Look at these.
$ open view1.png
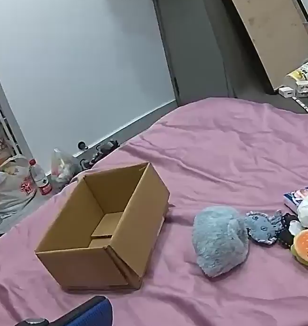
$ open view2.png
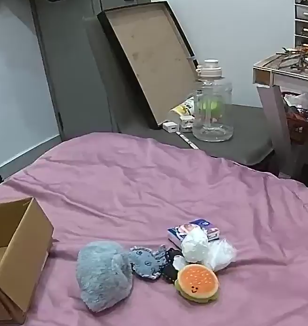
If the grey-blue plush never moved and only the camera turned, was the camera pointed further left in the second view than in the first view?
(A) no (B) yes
A
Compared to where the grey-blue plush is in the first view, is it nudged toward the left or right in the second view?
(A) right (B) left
B
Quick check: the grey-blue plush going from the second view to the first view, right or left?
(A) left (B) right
B
